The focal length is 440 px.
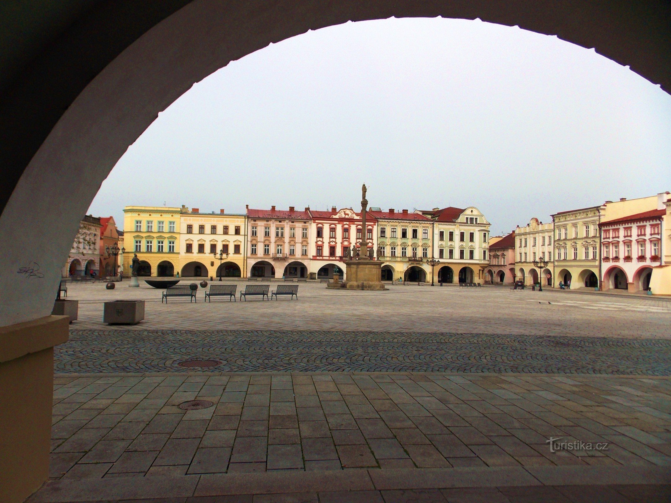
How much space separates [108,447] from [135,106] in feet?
10.5

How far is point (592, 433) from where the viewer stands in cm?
485

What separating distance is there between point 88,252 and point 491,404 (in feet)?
220

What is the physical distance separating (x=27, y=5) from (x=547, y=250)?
72.2m

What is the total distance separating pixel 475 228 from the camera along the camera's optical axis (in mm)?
73438

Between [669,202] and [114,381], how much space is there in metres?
53.5

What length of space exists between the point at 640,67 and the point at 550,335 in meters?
10.8

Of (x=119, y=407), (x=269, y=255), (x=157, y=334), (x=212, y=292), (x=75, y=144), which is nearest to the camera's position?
(x=75, y=144)

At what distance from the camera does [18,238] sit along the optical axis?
301 centimetres

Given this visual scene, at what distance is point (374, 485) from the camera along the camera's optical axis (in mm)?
3568

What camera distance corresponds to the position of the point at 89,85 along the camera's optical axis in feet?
9.42

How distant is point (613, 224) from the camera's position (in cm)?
5381

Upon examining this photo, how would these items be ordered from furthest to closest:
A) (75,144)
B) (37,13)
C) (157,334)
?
(157,334) → (75,144) → (37,13)

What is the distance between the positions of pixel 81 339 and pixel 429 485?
967cm

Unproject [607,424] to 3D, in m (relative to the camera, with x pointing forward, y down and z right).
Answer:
(5.13, 2.03, 3.19)

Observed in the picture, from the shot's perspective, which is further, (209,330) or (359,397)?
(209,330)

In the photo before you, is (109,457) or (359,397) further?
(359,397)

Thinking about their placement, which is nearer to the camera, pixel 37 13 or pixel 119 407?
pixel 37 13

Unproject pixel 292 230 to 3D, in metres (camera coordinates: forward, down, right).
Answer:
(69.06, -3.35, -6.85)

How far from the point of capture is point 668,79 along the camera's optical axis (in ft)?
11.3

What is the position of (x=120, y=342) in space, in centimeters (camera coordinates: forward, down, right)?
(1010, 210, -496)

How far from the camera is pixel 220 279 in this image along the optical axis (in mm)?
58031

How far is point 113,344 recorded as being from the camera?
9.84 m
